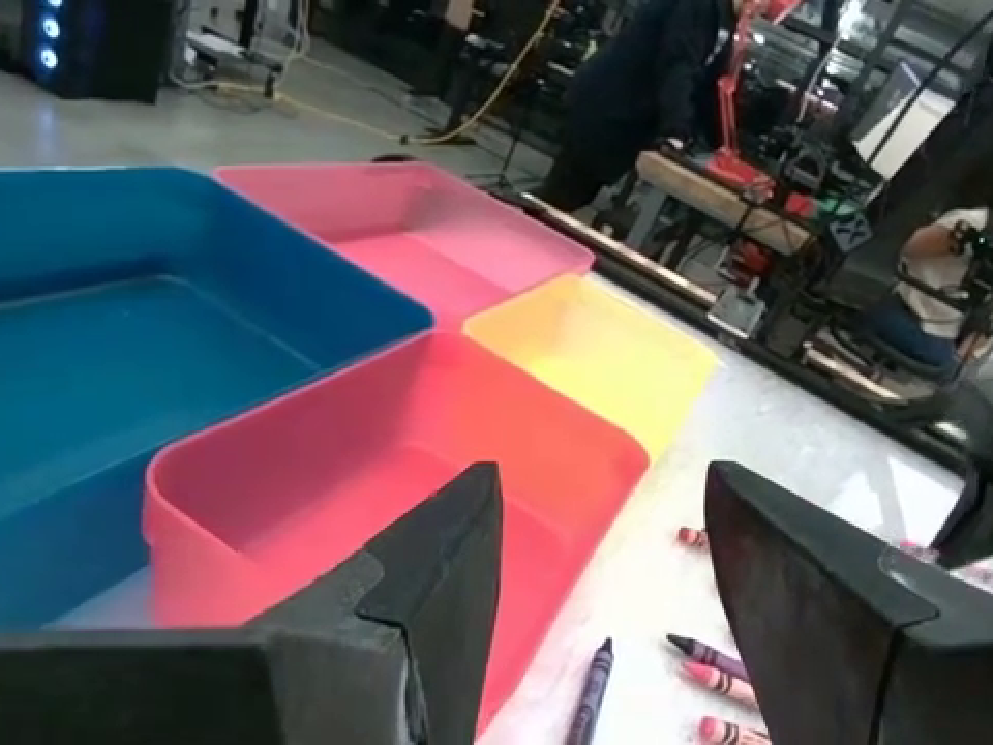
Of the dark blue crayon located at (603, 663) and the yellow tray located at (607, 354), the object closer to the gripper's fingertips is the dark blue crayon.
Vertical direction of the yellow tray located at (607, 354) from the pink-red crayon located at (704, 673) in the frame: up
The sideways direction that takes the gripper toward the pink-red crayon located at (704, 673) is right.
